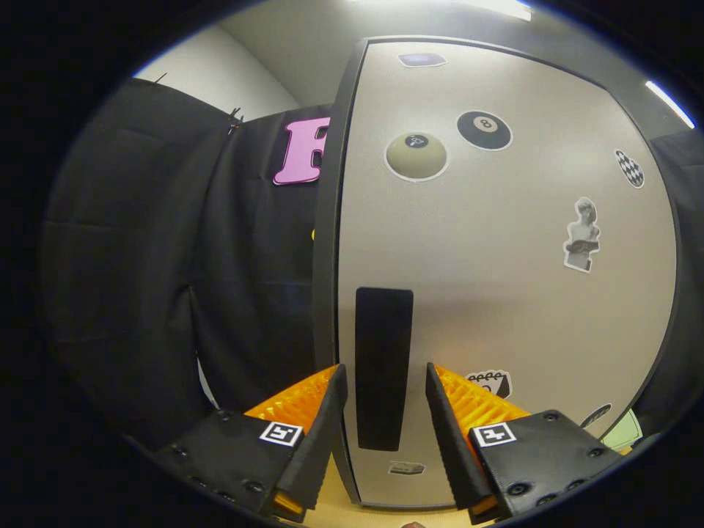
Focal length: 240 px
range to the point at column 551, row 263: 0.126 m.
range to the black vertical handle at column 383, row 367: 0.146 m.
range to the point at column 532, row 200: 0.132 m.
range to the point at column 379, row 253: 0.159 m.
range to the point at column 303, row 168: 0.863 m.
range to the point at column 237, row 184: 0.914 m.
